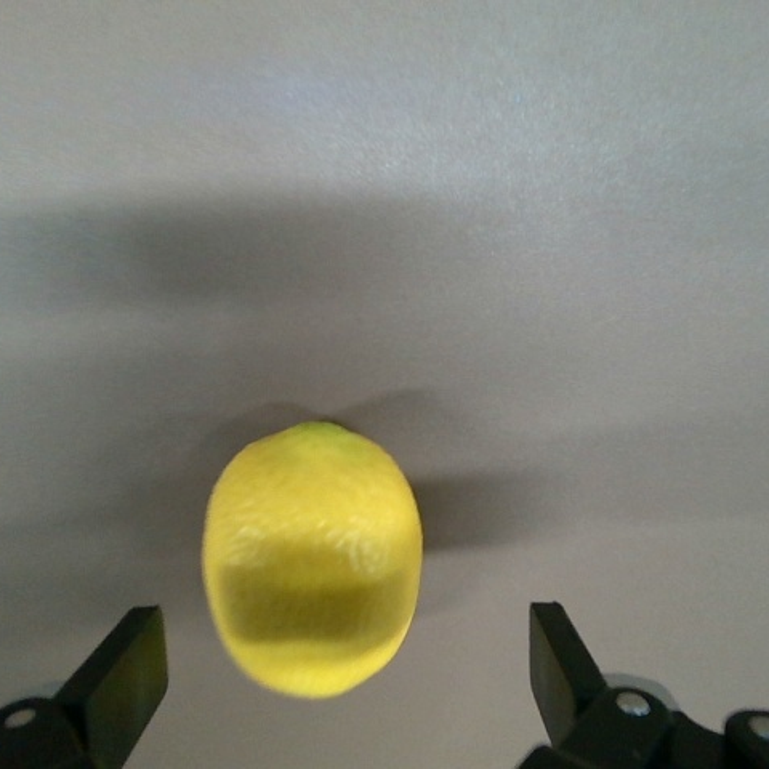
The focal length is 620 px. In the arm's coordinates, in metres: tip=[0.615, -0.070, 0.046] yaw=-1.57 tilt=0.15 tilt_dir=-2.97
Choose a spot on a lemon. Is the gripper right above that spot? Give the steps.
Lemon: at (314, 558)
Going straight down, the gripper lands at: (349, 612)
Offset right in the image ≈ -0.007 m
Offset up in the image ≈ 0.022 m
Image right, in the arm's axes = (cos(yaw), sin(yaw)) = (cos(-1.57), sin(-1.57)) = (0.001, -1.000)
Image up, in the arm's axes = (-sin(yaw), cos(yaw)) = (1.000, 0.001)
Move = offset right × image right + offset up × image up = -0.007 × (0.001, -1.000) + 0.022 × (1.000, 0.001) = (0.022, 0.007) m
Target = tip + move = (0.615, -0.070) + (0.022, 0.007) = (0.637, -0.063) m
Length of the move = √(0.022² + 0.007²) = 0.023 m
Lined up (within 0.02 m)? 0.023 ≥ 0.02, so no
